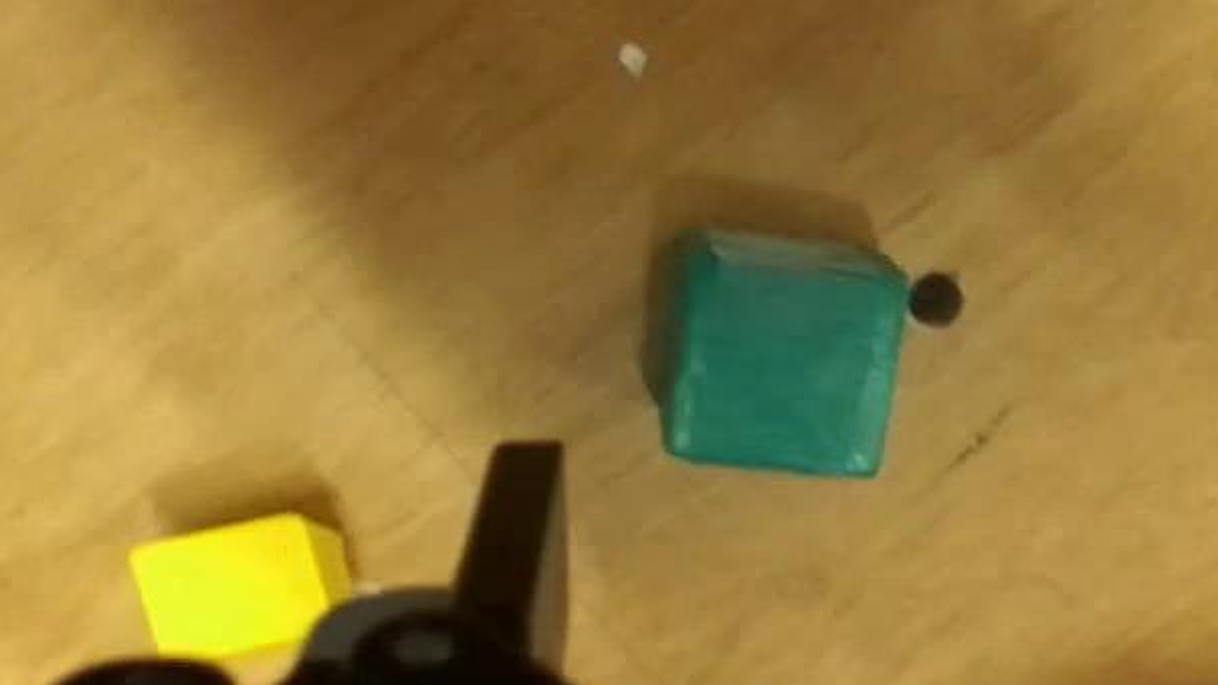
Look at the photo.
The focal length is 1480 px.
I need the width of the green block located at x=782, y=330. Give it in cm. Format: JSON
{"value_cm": 3.5}
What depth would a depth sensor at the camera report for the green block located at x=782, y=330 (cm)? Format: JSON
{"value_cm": 22.1}
